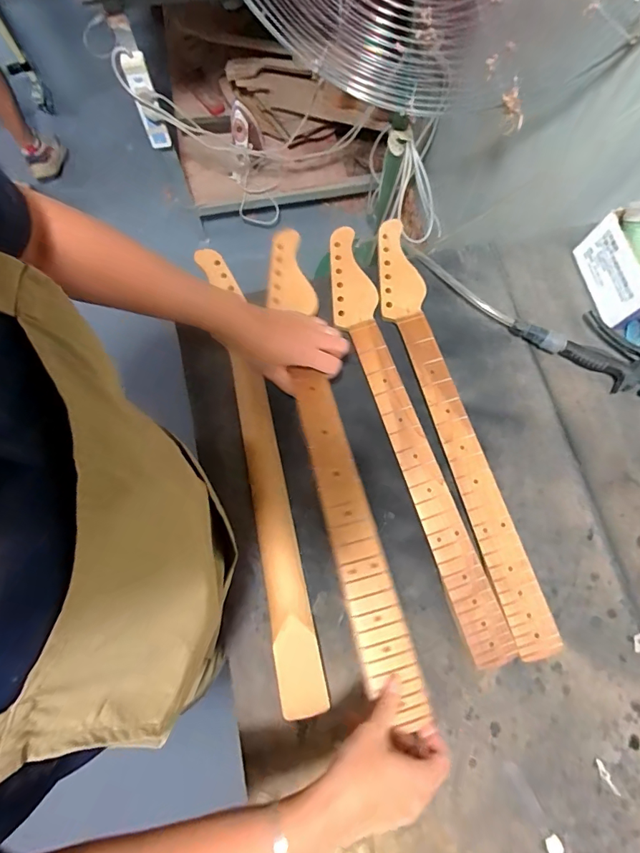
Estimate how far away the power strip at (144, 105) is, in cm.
114.2
